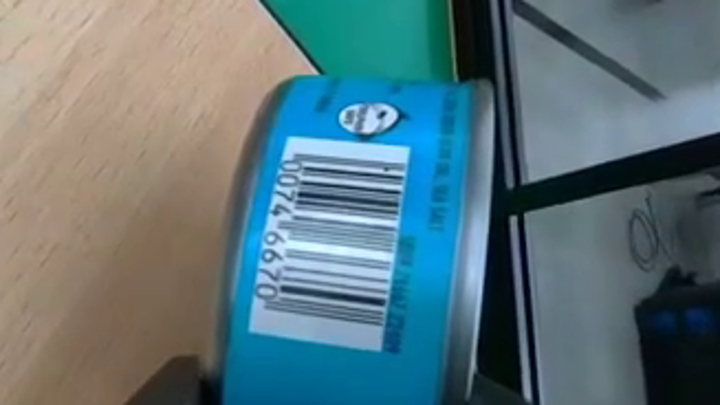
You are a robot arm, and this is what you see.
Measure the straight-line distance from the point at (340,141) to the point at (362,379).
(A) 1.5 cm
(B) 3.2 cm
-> B
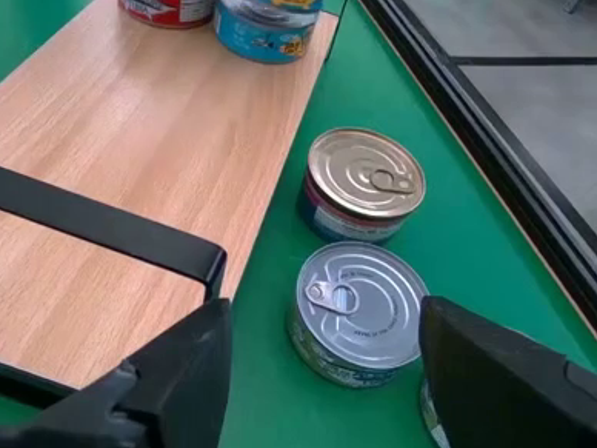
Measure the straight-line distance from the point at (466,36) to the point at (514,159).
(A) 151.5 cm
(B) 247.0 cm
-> B
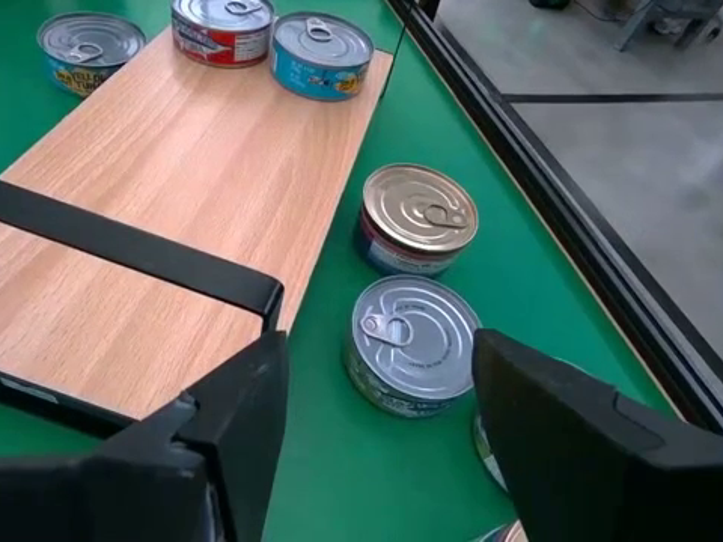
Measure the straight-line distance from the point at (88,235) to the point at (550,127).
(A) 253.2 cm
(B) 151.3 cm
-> A
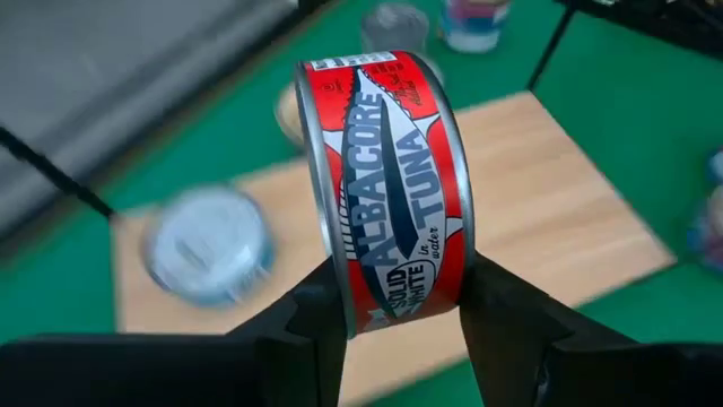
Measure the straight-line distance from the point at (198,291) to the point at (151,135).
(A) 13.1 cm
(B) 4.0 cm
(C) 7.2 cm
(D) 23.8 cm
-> D
